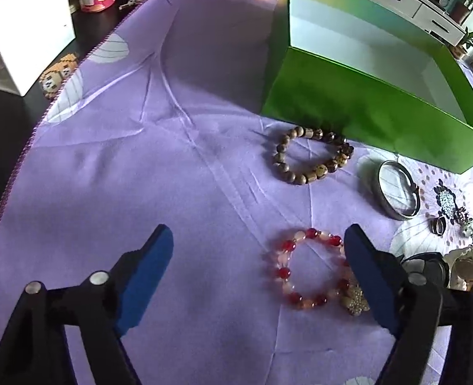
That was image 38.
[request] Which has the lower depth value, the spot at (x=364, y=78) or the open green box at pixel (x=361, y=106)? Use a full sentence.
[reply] In this photo, of the spot at (x=364, y=78) and the open green box at pixel (x=361, y=106), the one closer to the camera is the spot at (x=364, y=78).
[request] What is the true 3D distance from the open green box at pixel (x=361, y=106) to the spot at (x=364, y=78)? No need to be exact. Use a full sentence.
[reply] A straight line from the open green box at pixel (x=361, y=106) to the spot at (x=364, y=78) would be 3 cm long.
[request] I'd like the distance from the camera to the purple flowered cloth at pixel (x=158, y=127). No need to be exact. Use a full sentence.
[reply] In camera coordinates, the purple flowered cloth at pixel (x=158, y=127) has a depth of 18 cm.
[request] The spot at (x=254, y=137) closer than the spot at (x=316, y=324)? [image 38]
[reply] no
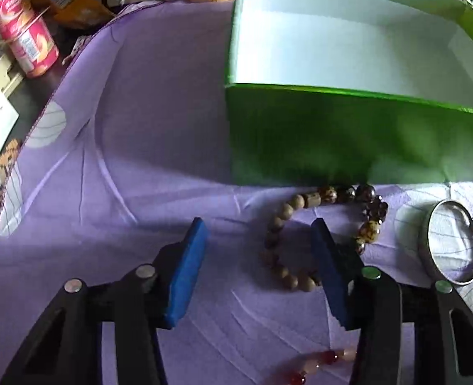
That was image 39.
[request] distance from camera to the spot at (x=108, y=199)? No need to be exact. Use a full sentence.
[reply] Seen from the camera, the spot at (x=108, y=199) lies at a depth of 14 cm.
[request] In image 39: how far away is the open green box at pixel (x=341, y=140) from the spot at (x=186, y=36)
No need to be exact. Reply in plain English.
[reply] Straight-line distance, the spot at (x=186, y=36) to the open green box at pixel (x=341, y=140): 19 cm.
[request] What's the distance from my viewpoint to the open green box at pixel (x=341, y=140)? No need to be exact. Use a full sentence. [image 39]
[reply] Looking through the camera, the open green box at pixel (x=341, y=140) is about 10 cm away.
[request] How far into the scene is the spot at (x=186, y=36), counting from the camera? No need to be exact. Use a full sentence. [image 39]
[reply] The z-distance from the camera to the spot at (x=186, y=36) is 20 cm.
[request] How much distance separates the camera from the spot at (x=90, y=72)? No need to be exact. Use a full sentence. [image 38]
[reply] The camera's distance to the spot at (x=90, y=72) comes out to 19 cm.
